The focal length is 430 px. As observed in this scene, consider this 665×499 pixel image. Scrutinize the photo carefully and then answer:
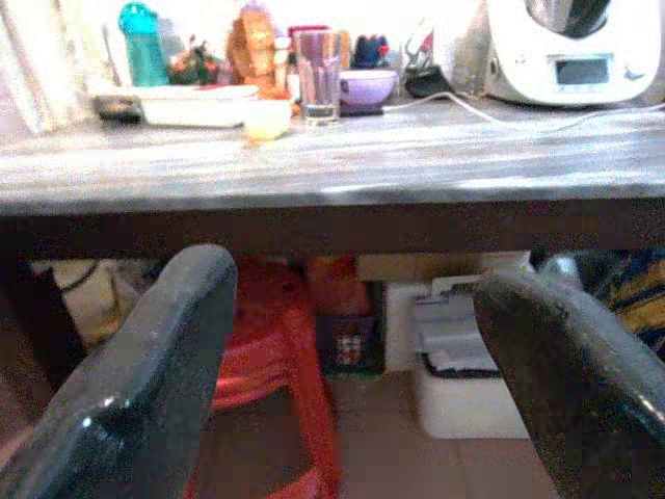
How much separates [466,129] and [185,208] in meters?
0.436

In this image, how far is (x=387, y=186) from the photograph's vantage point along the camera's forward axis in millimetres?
434

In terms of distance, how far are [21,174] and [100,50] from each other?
57.6 cm

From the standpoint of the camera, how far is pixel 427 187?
0.429 metres

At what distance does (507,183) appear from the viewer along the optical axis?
0.427 m

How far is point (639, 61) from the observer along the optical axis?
0.746m

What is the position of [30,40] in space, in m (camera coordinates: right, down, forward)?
(-0.665, -0.453, 0.918)

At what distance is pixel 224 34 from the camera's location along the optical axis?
919mm

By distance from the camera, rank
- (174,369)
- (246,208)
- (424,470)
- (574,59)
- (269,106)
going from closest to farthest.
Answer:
(174,369)
(246,208)
(269,106)
(574,59)
(424,470)

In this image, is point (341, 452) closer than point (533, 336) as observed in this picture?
No

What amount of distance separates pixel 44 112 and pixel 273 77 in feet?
1.815

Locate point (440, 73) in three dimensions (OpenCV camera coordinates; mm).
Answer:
(225, -380, 916)

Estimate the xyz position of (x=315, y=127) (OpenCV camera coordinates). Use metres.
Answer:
(-0.035, -0.201, 0.704)

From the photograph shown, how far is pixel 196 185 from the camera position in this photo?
1.520 ft

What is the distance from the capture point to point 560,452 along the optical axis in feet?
0.239

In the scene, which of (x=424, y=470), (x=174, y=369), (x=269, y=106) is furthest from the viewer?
(x=424, y=470)

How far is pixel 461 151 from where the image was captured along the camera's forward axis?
540 mm

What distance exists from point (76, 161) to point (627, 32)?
3.073 ft

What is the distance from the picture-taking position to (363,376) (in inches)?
44.99

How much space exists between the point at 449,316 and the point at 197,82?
0.731 meters

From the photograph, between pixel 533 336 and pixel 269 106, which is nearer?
pixel 533 336

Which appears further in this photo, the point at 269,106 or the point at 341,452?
the point at 341,452

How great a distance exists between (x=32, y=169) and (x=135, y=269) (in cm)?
49.3
